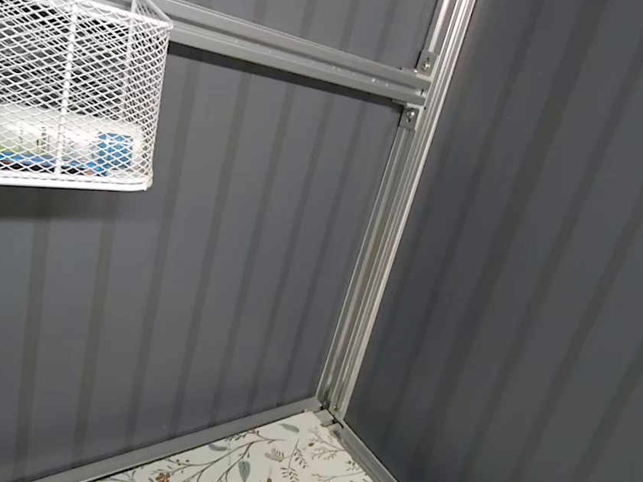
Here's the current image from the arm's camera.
Can you tell how far the spot at (x=354, y=345) is from the camera? (in centimeters) Return JSON. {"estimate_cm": 77.0}
distance camera the spot at (x=125, y=359)
(in centimeters) Return JSON. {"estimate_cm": 56.7}
Does the camera see the spot at (x=642, y=149) at a greater distance than the spot at (x=210, y=373)? Return JSON. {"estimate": false}
So is the spot at (x=329, y=201) further from the camera than 90 centimetres, would you say? Return JSON. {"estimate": false}
How far into the scene is the spot at (x=532, y=120), counting from the camera? (in centimeters) Return JSON. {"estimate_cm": 56.3}
Is the spot at (x=310, y=127) at less than 30 centimetres from the camera? Return JSON. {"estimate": false}
